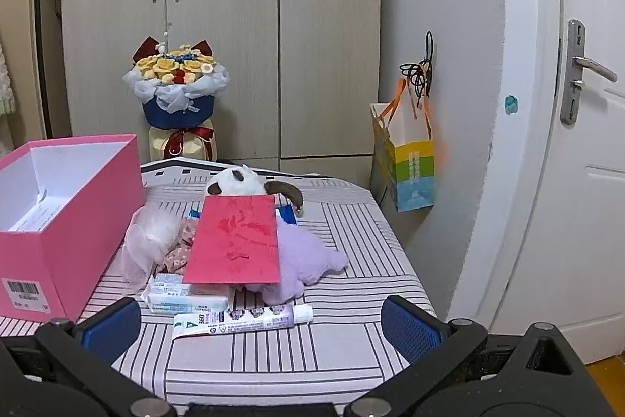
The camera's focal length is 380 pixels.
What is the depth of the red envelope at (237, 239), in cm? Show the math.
Actual size ≈ 8.8 cm
Edges: (194, 239), (277, 239)
Apparent size = 277 - 194 = 83 px
Distance from the camera = focal length × actual size / apparent size = 380 × 8.8 / 83 = 40.3 cm
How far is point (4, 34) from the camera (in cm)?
103.0
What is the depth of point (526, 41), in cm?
52.2
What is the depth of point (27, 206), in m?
0.544
